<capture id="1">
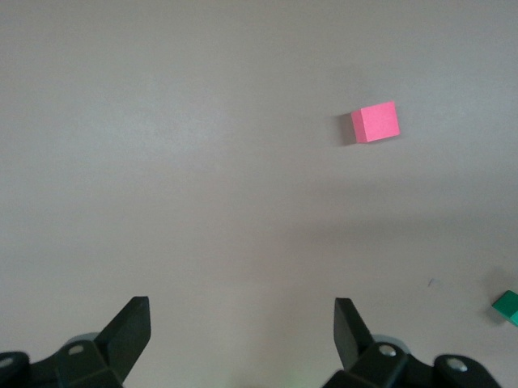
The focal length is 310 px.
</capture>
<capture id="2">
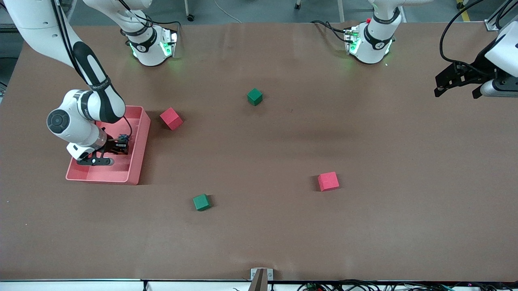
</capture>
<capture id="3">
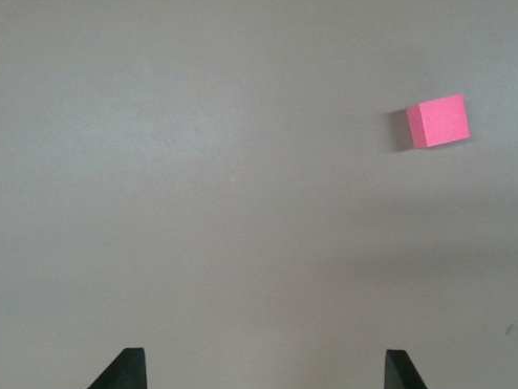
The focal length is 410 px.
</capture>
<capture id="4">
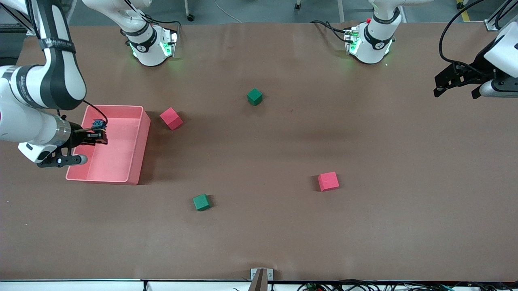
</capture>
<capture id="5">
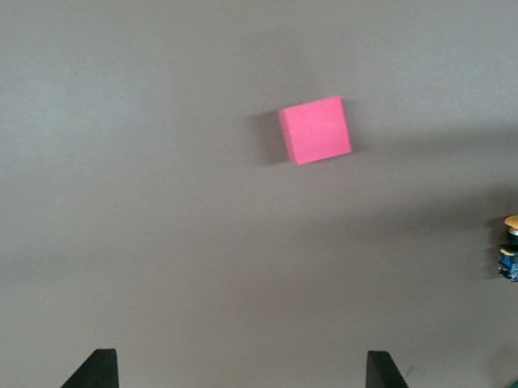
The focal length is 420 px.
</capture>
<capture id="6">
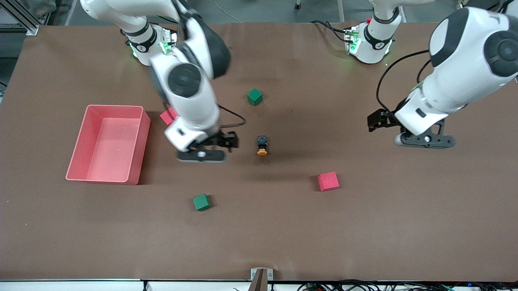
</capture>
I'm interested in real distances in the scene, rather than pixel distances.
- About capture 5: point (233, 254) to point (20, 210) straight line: 9.9 inches
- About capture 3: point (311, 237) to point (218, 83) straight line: 10.5 inches
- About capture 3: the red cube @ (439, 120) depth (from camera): 20.9 inches
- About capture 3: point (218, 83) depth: 23.9 inches
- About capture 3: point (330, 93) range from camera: 23.4 inches
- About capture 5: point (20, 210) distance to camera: 19.3 inches
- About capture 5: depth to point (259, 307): 20.7 inches
